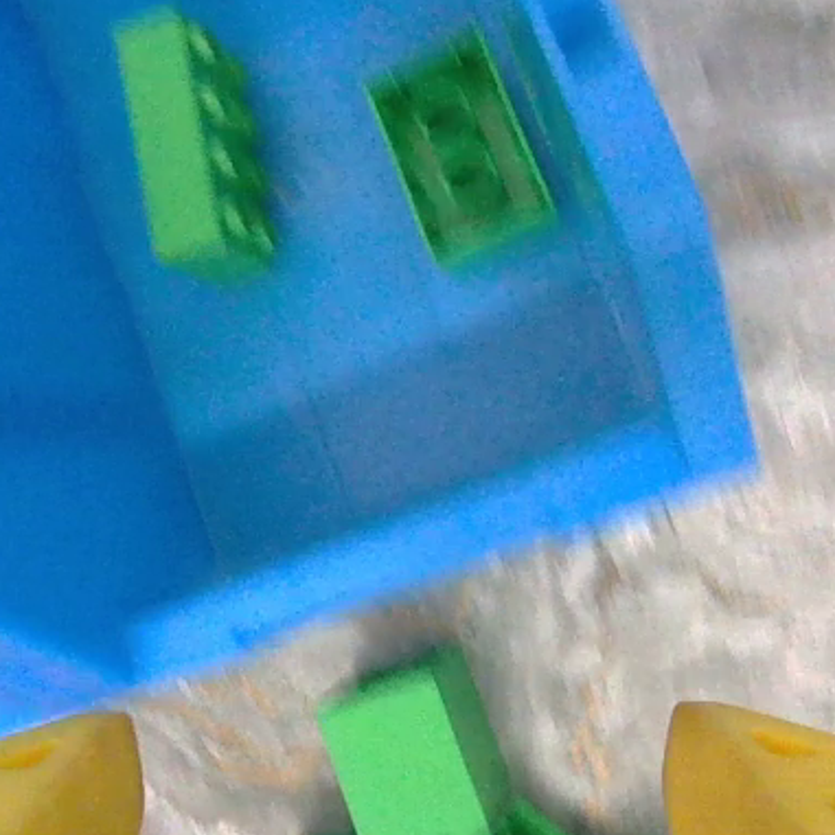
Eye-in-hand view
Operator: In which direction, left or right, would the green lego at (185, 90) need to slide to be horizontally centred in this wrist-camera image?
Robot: Right
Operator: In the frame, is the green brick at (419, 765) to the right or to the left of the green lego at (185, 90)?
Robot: Right
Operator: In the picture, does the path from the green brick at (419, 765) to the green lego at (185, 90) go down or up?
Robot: Up
